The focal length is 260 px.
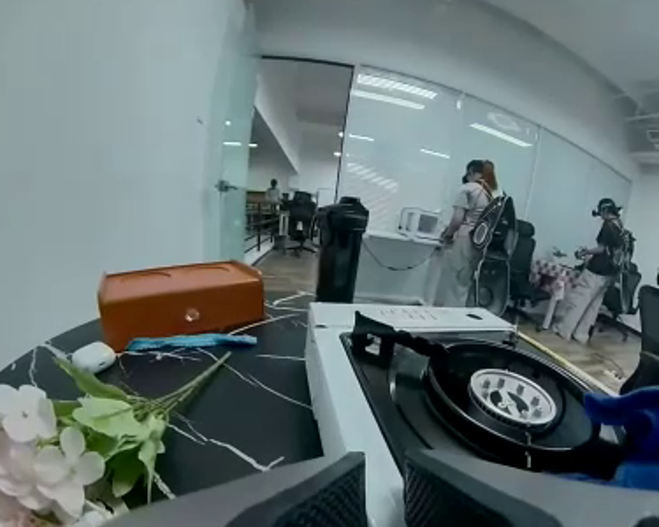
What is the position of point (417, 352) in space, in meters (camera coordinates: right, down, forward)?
(0.068, 0.069, 0.191)

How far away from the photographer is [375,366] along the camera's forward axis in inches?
6.69

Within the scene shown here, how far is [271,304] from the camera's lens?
0.537m

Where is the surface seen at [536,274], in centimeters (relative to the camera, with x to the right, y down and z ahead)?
(234.9, 4.1, 248.7)

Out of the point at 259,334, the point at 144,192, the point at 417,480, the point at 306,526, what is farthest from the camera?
the point at 144,192

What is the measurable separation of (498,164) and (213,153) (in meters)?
2.759

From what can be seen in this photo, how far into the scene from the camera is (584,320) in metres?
2.038

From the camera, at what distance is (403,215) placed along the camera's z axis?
2.524 metres

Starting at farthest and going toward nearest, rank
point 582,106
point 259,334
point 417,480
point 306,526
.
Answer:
point 582,106
point 259,334
point 417,480
point 306,526

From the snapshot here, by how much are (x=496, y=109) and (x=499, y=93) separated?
7.03 inches

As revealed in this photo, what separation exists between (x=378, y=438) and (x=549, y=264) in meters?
3.319

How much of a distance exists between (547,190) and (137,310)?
3747 mm

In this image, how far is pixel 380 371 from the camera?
0.164 m

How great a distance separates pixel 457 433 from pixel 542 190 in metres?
3.598

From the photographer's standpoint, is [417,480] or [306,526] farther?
[417,480]

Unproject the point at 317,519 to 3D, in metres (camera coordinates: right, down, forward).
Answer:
(-0.007, 0.074, 0.057)

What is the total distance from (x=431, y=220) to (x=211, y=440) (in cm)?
253.4

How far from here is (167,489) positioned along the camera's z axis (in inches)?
5.58

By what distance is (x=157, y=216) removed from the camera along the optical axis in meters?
1.337

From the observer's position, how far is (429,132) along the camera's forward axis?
2548 mm

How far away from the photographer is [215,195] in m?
1.966

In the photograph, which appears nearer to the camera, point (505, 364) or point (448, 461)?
point (448, 461)
